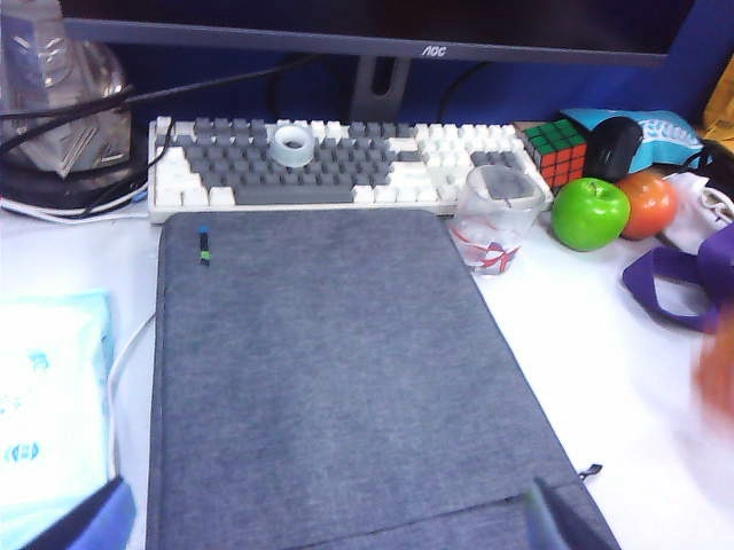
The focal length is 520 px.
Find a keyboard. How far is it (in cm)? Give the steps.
Pixel: (220, 163)
Edges: (150, 170), (537, 170)
Size in the image = 537 - 150 = 387 px
Real size ≈ 42.8 cm
Distance from the camera = focal length * real size / size in the image = 520 * 42.8 / 387 = 57.5 cm
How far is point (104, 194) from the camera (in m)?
0.490
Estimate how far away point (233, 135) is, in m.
0.556
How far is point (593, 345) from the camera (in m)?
0.490
